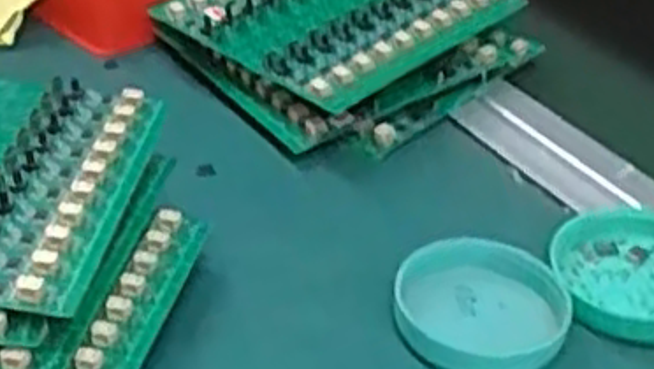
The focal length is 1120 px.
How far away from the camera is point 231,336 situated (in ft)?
1.373

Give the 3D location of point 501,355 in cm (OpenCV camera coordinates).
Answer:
(6.4, 6.3, 42.1)

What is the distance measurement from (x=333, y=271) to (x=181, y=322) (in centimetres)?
7.4

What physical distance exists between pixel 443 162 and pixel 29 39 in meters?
0.237

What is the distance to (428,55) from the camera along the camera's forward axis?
0.551 m

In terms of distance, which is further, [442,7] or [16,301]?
[442,7]

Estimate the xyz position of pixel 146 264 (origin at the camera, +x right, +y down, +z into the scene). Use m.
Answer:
(-0.067, 0.030, 0.415)

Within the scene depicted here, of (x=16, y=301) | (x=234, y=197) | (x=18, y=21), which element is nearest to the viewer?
(x=16, y=301)

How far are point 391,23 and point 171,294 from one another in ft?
0.673

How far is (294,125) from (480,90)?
0.102 metres

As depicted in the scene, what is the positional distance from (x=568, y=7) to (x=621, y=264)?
12.45 inches

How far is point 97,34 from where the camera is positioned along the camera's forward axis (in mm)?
625

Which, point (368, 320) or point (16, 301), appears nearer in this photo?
point (16, 301)

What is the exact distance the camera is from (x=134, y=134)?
441mm

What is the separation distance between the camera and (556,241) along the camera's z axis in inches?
18.42

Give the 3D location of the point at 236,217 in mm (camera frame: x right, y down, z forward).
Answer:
(-39, 14, 476)

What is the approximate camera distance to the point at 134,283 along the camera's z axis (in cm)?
40.4

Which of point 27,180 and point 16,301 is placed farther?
point 27,180

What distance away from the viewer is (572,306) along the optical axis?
0.436 meters

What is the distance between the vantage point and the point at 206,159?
51.1 cm

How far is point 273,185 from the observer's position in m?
0.504

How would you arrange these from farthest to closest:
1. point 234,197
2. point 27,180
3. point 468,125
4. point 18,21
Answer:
point 18,21 → point 468,125 → point 234,197 → point 27,180

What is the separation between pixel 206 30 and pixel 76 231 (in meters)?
0.205
